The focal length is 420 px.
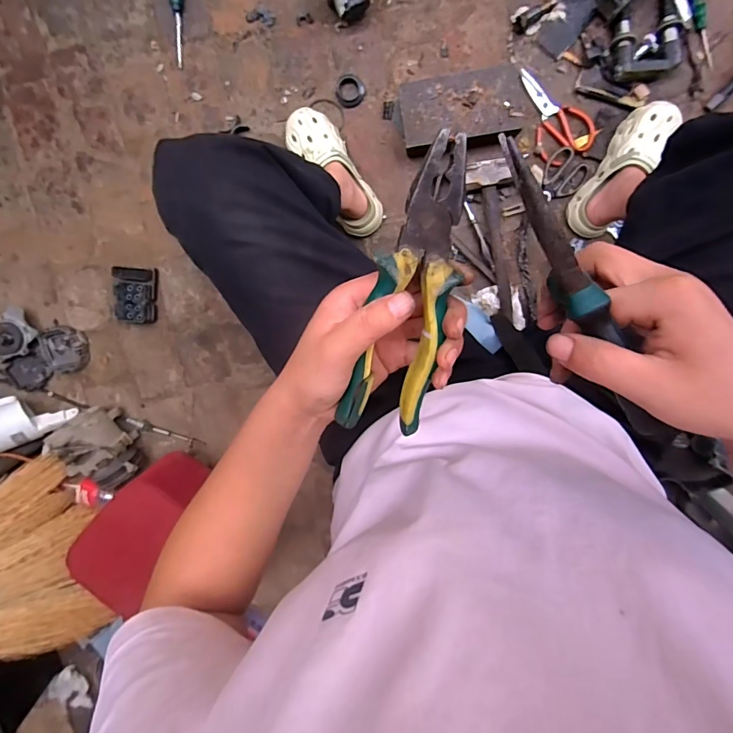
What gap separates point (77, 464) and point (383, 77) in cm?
101.7

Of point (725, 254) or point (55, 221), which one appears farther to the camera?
point (55, 221)

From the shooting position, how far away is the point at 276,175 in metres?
0.443

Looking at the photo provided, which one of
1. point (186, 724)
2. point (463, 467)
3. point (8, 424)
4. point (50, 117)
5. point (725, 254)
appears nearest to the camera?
point (186, 724)

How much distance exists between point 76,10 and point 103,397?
0.809 m

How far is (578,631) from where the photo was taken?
0.197 metres

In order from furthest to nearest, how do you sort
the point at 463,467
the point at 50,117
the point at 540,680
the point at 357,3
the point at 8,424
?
the point at 8,424 > the point at 50,117 > the point at 357,3 > the point at 463,467 > the point at 540,680

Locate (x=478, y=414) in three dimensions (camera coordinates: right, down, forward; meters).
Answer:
(0.110, 0.045, 0.410)

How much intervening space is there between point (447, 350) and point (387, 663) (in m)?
0.162

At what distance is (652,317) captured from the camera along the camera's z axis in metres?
0.207

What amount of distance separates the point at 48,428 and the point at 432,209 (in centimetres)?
110.6

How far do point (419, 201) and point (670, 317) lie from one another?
0.142 m

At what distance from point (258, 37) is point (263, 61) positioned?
45 millimetres

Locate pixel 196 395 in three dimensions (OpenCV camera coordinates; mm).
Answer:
(-387, 61, 1015)

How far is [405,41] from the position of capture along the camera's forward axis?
2.545 ft

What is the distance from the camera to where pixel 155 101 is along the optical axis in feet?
2.815

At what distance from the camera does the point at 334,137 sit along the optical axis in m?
0.789

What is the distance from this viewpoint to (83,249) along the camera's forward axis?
3.141ft

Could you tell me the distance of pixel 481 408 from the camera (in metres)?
0.411

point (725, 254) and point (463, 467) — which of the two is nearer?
point (463, 467)

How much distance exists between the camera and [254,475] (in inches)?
12.25

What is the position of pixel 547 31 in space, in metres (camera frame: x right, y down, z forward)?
(0.340, -0.627, 0.723)

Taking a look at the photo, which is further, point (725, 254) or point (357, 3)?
point (357, 3)
